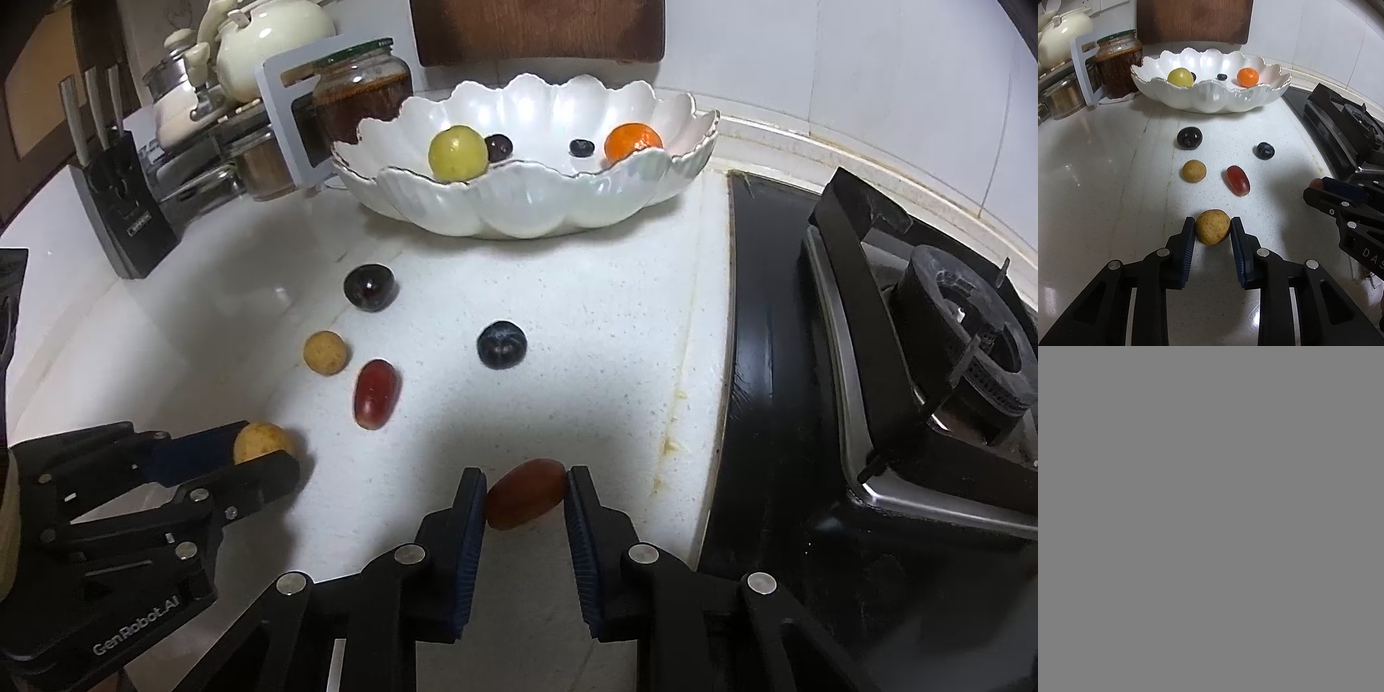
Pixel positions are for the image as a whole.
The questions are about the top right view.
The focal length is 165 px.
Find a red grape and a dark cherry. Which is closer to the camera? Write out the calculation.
Red grape: at (1238, 180), depth ≈ 15.0 cm
Dark cherry: at (1189, 138), depth ≈ 17.5 cm
Depths: 15.0 < 17.5
Closer: red grape
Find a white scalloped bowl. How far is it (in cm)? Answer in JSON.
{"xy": [1214, 101], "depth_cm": 17.9}
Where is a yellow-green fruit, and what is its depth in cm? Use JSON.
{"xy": [1180, 77], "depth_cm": 23.9}
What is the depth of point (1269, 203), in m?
0.152
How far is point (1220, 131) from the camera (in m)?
0.213
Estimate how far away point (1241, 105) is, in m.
0.199
